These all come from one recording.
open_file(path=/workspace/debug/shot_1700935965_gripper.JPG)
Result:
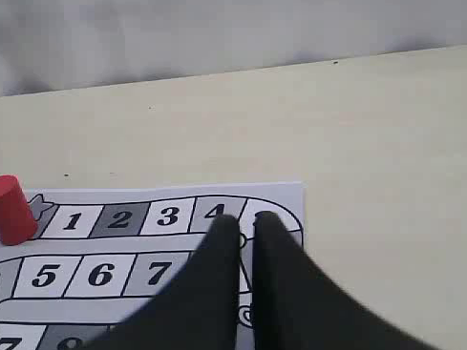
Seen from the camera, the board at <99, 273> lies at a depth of 0.387 m.
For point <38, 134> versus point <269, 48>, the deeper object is point <269, 48>.
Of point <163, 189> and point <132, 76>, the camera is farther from point <132, 76>.
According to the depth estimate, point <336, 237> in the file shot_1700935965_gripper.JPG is 0.391 m from the camera.
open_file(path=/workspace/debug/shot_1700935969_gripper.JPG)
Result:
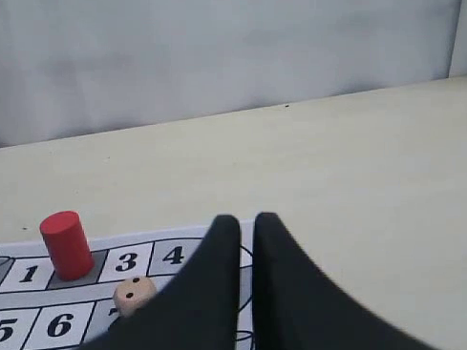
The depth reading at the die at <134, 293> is 0.370 m.
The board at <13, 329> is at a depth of 0.392 m.
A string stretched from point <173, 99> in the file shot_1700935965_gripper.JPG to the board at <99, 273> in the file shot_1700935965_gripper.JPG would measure 0.312 m.
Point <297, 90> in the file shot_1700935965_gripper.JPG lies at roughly 0.623 m from the camera.
